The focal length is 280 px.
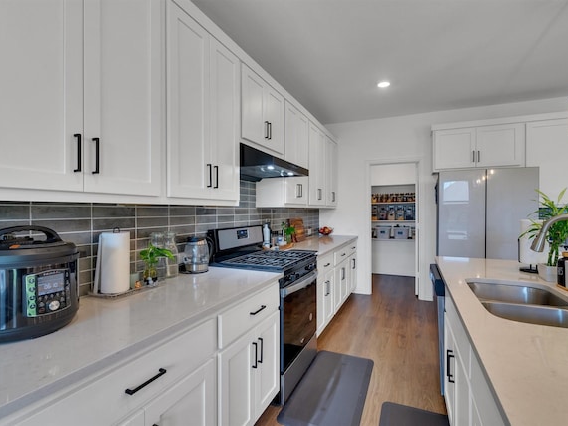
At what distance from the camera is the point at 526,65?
2.50 metres

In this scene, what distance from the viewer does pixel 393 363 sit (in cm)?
231

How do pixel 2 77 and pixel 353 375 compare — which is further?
pixel 353 375

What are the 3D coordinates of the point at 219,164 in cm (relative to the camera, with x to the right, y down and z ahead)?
(-39, -30, 170)

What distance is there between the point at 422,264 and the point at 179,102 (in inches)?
144

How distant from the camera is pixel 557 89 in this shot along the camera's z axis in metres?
2.97

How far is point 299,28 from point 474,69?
70.2 inches

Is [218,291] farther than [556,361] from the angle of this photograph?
Yes

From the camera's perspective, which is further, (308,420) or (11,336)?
(308,420)

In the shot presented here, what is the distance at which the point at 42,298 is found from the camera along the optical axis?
86 centimetres

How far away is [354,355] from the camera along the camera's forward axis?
2.45 metres

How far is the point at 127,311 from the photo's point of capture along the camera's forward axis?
1101mm

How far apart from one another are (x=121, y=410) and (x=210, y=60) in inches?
64.8

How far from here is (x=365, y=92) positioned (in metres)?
3.16

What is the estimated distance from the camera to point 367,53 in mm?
2354

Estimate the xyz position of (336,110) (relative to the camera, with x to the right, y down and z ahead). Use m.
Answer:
(0.73, -1.40, 3.76)

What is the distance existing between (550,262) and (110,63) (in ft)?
7.94

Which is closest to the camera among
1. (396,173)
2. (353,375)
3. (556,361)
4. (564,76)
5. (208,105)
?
(556,361)

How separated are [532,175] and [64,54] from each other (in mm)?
3838

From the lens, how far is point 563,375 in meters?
0.65

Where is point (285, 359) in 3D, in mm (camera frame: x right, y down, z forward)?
(16, 965, 1832)

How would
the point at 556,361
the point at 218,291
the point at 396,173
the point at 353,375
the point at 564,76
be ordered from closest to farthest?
the point at 556,361 → the point at 218,291 → the point at 353,375 → the point at 564,76 → the point at 396,173

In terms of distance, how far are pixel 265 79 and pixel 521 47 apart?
83.9 inches
